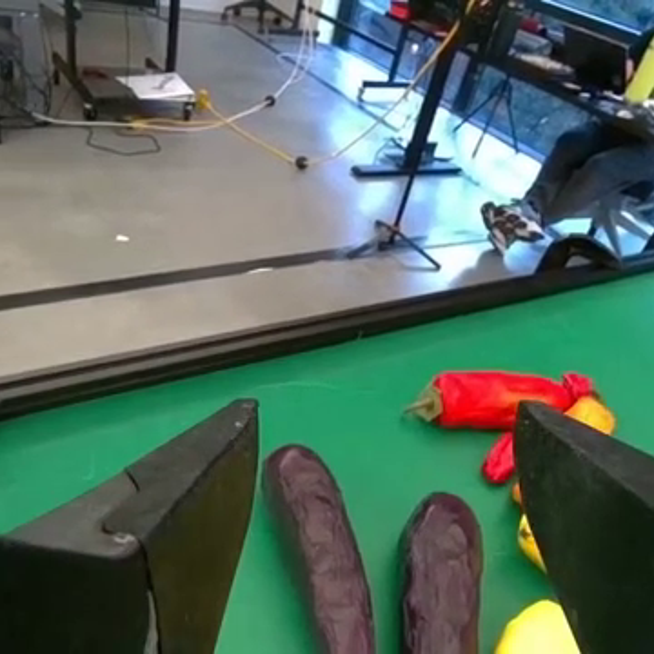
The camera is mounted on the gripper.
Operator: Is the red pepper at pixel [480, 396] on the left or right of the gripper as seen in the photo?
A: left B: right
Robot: B
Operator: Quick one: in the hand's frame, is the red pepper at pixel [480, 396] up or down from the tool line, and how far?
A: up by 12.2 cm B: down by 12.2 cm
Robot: B
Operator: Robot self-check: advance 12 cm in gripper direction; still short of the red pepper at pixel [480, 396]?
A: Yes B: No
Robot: A
